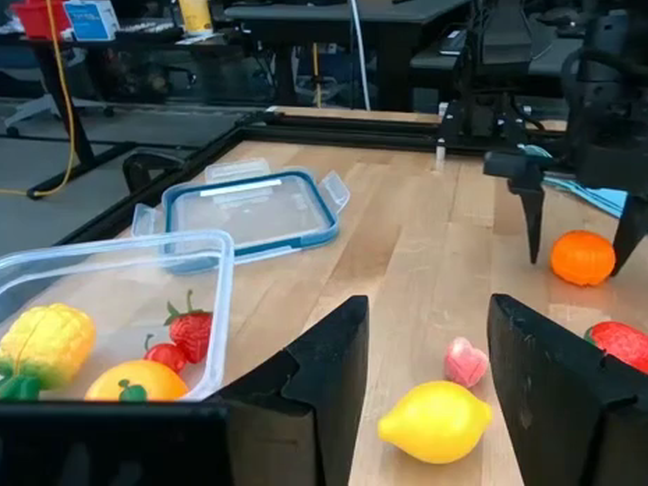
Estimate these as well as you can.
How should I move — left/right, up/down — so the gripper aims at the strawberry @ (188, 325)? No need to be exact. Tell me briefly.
Go 15 cm to the left and 11 cm down.
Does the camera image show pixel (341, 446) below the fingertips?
Yes.
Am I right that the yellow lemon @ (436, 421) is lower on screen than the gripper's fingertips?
Yes.
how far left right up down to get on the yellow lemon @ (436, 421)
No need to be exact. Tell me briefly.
1 cm to the right and 12 cm down should do it.
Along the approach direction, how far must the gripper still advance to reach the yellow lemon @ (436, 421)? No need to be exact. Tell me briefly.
Estimated 9 cm.
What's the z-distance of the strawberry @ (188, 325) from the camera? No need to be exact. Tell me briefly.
Close to 31 cm.
